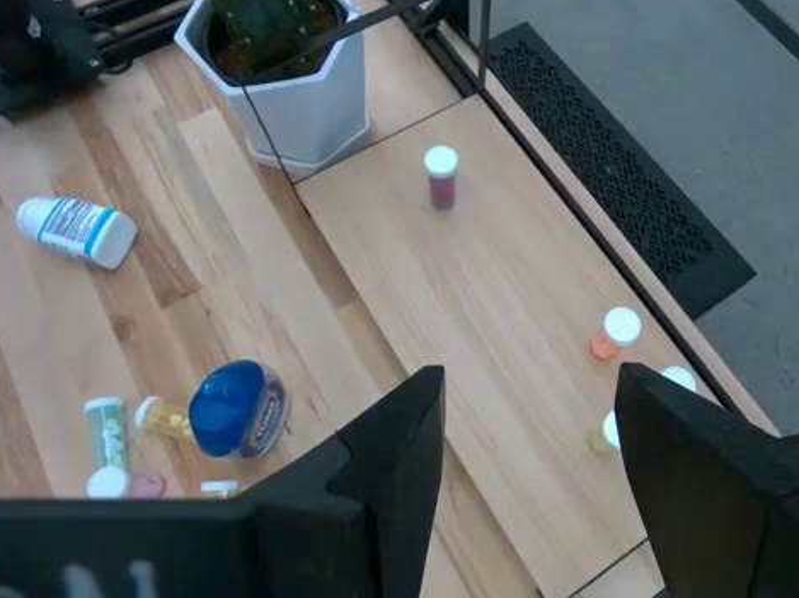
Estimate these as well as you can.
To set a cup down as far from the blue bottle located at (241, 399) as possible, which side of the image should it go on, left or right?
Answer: right
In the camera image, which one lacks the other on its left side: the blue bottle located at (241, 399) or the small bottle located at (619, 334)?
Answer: the blue bottle
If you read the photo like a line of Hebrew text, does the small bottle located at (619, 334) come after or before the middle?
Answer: before
